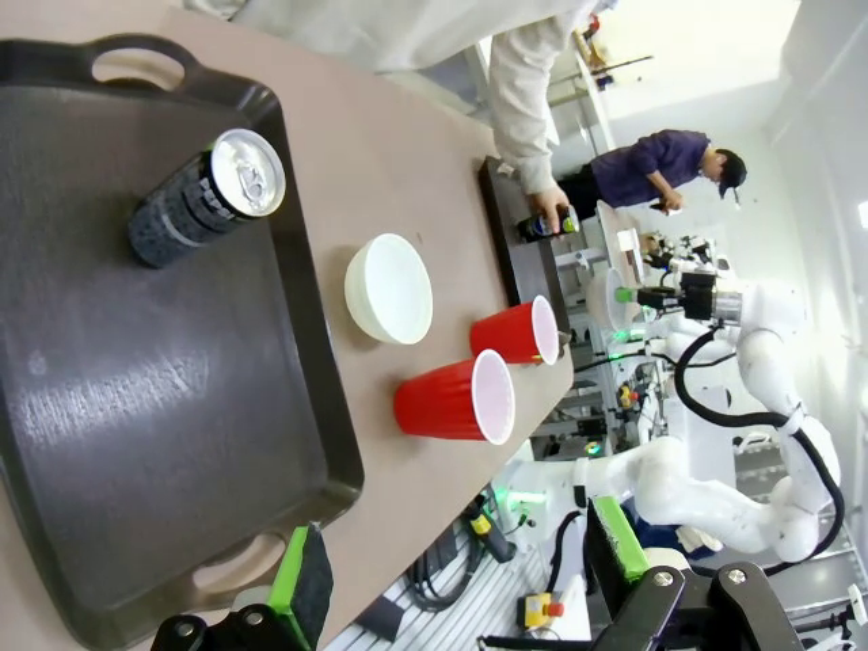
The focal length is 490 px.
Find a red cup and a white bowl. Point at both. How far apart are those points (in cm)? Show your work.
Red cup: at (463, 400), depth ≈ 45.7 cm
White bowl: at (387, 284), depth ≈ 47.3 cm
Difference across the image ≈ 13.2 cm
Depth difference = 47.3 − 45.7 = 1.6 cm
Total distance = √(difference across the image² + depth difference²) = √(13.2² + 1.6²) = 13.3 cm
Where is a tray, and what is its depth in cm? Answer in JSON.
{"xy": [176, 426], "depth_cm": 29.9}
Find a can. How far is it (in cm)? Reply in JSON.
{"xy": [231, 186], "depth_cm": 23.1}
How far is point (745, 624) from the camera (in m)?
0.07
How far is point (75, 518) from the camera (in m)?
0.22
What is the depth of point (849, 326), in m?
2.90
